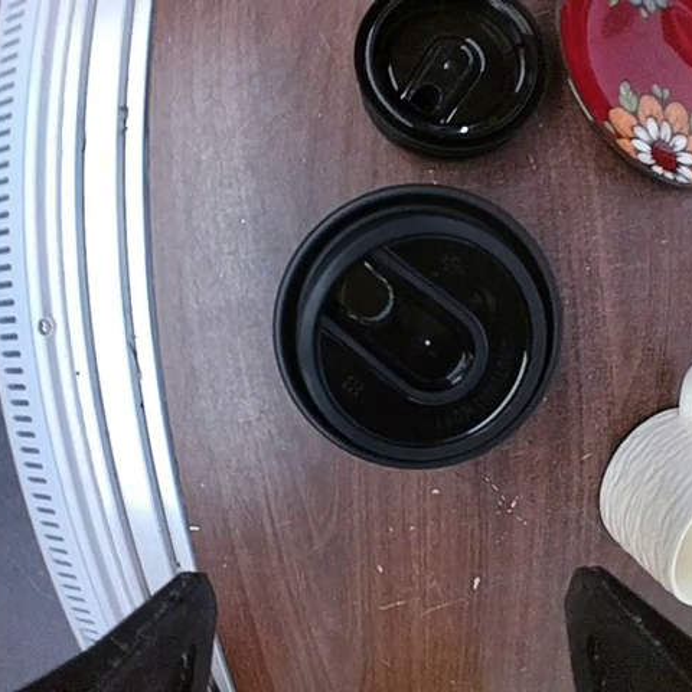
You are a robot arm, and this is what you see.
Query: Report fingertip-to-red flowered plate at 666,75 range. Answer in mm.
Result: 309 millimetres
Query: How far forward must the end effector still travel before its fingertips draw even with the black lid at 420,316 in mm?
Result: 63 millimetres
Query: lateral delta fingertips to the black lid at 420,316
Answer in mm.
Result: 8 millimetres to the right
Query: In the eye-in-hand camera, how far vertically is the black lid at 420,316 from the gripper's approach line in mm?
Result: 40 millimetres up
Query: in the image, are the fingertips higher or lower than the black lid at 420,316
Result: lower
